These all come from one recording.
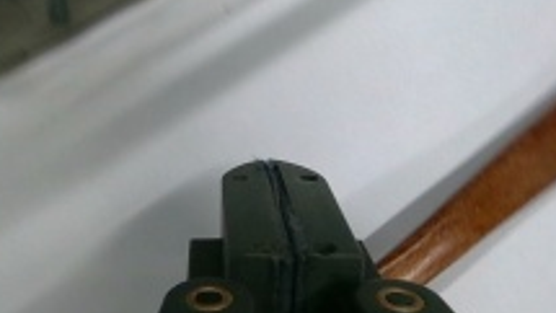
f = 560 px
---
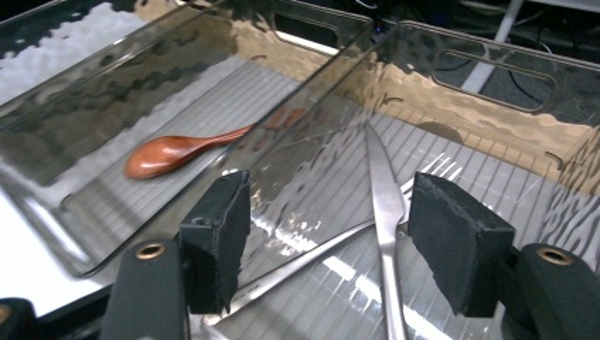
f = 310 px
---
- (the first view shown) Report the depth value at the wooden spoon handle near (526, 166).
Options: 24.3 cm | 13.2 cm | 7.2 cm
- 13.2 cm
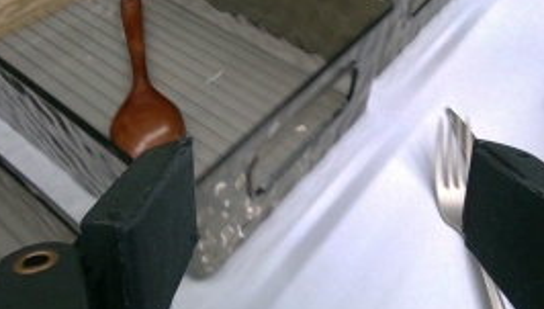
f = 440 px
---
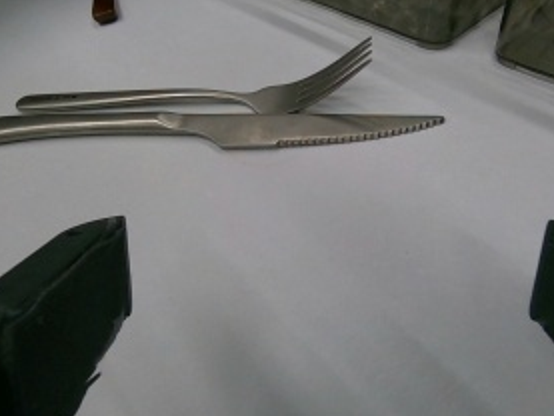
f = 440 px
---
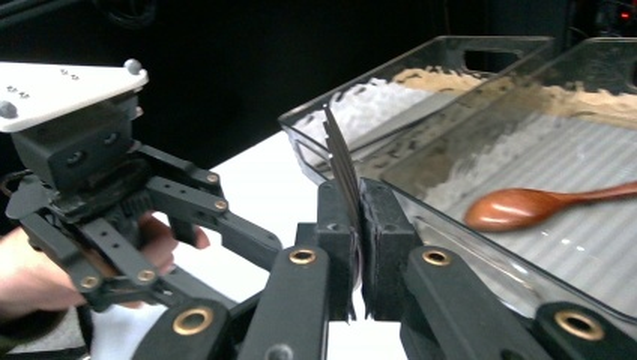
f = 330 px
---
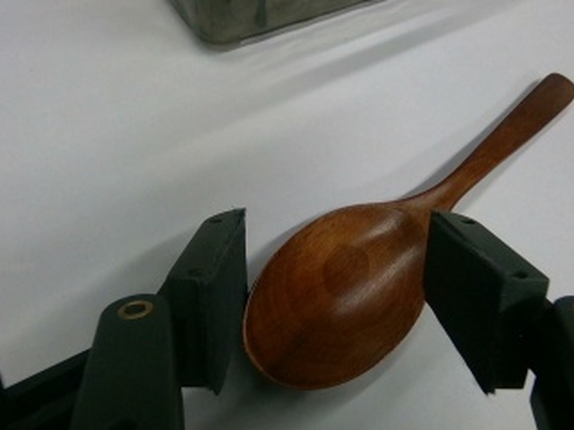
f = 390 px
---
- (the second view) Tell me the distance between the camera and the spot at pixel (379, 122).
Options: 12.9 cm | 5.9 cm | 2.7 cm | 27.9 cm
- 27.9 cm
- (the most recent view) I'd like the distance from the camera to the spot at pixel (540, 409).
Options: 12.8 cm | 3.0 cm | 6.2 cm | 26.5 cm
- 6.2 cm
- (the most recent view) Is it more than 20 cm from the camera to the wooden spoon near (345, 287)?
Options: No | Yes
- No
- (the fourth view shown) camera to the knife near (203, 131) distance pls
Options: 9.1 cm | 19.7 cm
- 19.7 cm
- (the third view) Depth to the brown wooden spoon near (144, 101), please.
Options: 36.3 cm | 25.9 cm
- 25.9 cm
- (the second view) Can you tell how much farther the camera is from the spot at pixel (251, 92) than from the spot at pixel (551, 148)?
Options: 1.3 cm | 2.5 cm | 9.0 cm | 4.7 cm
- 9.0 cm
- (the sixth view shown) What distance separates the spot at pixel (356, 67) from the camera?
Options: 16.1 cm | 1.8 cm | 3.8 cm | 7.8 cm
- 16.1 cm
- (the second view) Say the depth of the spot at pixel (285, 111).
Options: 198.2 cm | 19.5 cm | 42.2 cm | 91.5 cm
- 19.5 cm
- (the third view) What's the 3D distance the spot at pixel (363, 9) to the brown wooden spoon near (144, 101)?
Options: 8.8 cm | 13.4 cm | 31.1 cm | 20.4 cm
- 13.4 cm
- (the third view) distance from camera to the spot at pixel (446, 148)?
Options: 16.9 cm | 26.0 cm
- 26.0 cm
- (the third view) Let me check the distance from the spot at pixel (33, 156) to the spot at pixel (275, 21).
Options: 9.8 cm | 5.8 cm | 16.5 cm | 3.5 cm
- 16.5 cm
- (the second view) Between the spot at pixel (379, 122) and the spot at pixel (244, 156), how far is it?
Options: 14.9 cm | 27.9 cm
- 14.9 cm
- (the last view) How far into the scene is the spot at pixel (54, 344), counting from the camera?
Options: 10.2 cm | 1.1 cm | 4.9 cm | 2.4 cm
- 10.2 cm
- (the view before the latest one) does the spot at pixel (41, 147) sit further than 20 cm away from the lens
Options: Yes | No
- No
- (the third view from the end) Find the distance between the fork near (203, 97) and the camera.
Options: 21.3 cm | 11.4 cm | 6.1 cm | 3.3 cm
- 21.3 cm
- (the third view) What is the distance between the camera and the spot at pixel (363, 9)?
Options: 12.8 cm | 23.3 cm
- 23.3 cm
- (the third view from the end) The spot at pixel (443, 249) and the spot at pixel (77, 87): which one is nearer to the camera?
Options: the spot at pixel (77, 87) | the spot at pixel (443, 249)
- the spot at pixel (443, 249)
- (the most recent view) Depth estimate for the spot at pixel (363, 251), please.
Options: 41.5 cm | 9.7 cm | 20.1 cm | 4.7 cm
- 9.7 cm
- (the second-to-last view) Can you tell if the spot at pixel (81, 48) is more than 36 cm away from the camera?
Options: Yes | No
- Yes
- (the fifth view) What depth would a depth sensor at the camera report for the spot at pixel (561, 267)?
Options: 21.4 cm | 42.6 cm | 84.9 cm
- 21.4 cm
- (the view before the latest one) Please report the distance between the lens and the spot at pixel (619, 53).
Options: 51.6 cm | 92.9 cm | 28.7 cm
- 28.7 cm
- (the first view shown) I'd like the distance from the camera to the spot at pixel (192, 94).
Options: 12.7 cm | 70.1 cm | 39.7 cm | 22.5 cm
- 12.7 cm
